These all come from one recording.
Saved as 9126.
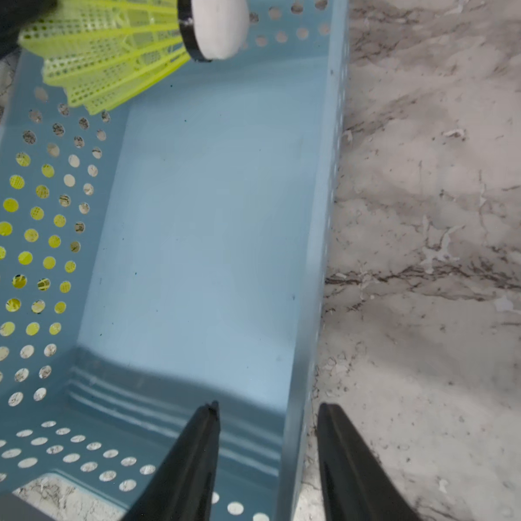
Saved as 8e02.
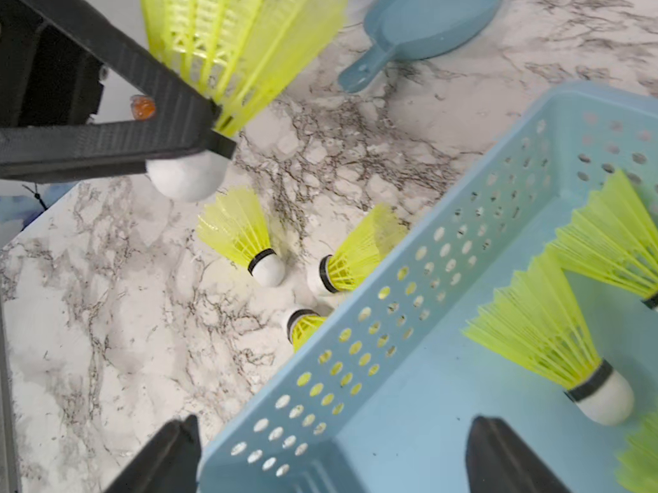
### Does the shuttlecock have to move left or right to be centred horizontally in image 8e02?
left

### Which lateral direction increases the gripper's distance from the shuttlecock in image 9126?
right

